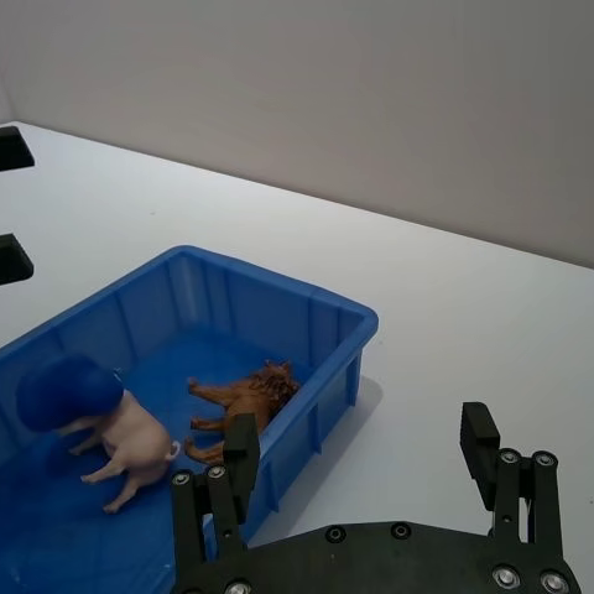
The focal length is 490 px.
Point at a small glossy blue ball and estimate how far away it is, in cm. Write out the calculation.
Location: (67, 391)
Edges: (57, 355), (76, 419)
Span in pixels = √((76 − 57)² + (419 − 355)²) = 67 px
Actual span ≈ 3.9 cm
Distance = focal length × actual span / span in pixels = 490 × 3.9 / 67 = 28.5 cm
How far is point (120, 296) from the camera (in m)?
0.340
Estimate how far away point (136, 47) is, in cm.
65.1
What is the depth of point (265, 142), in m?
0.636
